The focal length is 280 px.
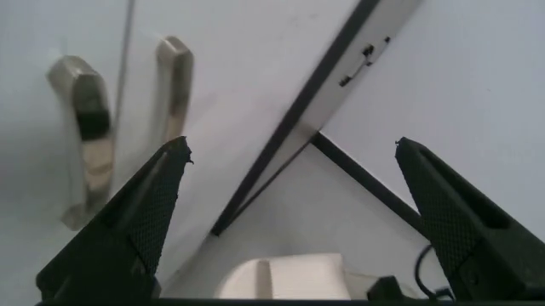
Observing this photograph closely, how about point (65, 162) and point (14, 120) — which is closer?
point (14, 120)

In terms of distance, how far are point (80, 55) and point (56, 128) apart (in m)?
0.03

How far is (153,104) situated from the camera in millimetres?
168

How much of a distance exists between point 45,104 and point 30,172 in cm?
3.2

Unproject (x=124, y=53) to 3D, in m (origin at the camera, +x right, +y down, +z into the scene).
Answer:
(-0.069, -0.048, 0.130)

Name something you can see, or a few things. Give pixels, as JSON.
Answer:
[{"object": "handles", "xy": [174, 93]}]

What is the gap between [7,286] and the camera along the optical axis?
138 mm

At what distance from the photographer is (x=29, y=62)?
0.317ft

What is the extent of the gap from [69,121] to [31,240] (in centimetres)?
6.9

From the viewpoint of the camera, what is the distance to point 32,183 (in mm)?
122

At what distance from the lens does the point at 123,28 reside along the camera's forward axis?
0.12m

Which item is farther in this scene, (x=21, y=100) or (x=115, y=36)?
(x=115, y=36)

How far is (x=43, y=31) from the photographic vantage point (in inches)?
3.78

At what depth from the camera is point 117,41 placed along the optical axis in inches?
4.88

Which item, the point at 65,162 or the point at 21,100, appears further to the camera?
the point at 65,162

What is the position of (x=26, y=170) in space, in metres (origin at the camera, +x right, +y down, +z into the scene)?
(-0.104, 0.007, 0.116)

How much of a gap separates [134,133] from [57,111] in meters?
0.05

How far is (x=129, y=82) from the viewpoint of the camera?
0.465ft
